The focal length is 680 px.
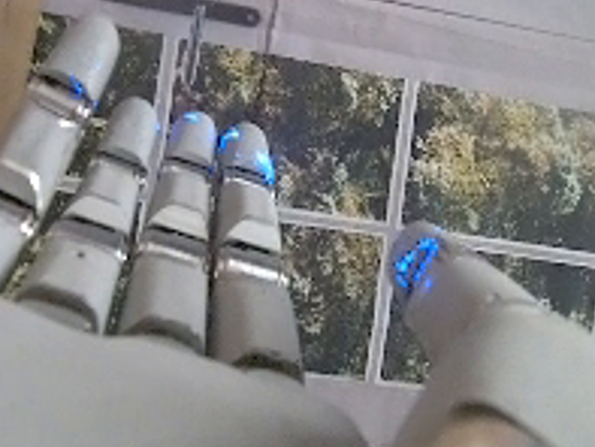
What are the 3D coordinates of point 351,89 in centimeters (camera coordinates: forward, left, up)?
(53.9, -4.2, 10.1)

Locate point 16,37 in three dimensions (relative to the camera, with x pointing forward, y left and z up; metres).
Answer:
(0.432, 0.186, 0.114)

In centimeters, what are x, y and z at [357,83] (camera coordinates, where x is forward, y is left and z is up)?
(53.9, -4.7, 10.6)

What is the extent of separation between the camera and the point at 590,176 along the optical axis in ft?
1.92

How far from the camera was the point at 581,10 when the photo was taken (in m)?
0.57

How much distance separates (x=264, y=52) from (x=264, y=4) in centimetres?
3.5

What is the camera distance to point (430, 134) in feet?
1.82

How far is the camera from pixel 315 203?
0.54 metres

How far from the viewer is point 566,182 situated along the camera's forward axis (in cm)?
58.2

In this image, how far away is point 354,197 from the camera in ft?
1.79

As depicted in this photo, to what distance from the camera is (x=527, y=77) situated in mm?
567

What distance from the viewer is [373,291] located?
55.6 cm

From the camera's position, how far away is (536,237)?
58.2 centimetres
